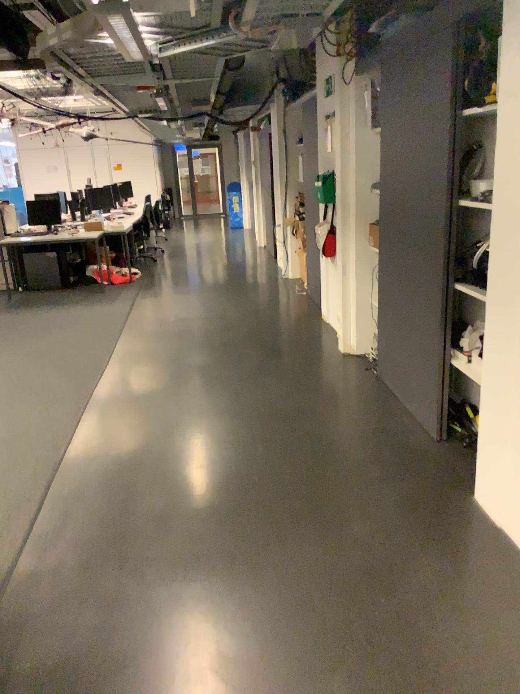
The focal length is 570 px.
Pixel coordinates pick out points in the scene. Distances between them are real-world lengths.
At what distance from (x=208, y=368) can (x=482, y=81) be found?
106 inches

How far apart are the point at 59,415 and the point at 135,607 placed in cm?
192

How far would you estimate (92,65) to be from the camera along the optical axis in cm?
375

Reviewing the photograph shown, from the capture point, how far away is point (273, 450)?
10.3ft

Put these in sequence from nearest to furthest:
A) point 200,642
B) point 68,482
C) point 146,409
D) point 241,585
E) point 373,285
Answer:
point 200,642, point 241,585, point 68,482, point 146,409, point 373,285

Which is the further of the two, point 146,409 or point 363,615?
point 146,409

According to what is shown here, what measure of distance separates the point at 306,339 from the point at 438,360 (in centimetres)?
197

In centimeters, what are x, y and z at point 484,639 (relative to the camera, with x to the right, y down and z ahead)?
(72, 96, 183)

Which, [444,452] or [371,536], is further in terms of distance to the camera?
[444,452]

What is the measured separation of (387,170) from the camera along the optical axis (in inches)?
137

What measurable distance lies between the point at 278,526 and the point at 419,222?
67.8 inches

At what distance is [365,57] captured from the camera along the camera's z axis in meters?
3.83

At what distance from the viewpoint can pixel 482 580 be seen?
81.7 inches

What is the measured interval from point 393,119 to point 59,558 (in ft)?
9.37

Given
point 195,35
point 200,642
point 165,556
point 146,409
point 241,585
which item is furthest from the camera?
point 146,409

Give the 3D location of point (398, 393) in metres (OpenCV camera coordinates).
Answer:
(0.89, 0.34, 3.66)

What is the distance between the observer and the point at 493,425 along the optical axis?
2.31m

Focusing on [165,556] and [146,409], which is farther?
[146,409]

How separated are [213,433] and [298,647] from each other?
161cm

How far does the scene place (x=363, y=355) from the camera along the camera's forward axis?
14.3 feet

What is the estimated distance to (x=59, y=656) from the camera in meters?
1.86

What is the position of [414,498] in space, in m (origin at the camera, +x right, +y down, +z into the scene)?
(0.70, 0.72, 2.60)

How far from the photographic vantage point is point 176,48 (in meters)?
3.22
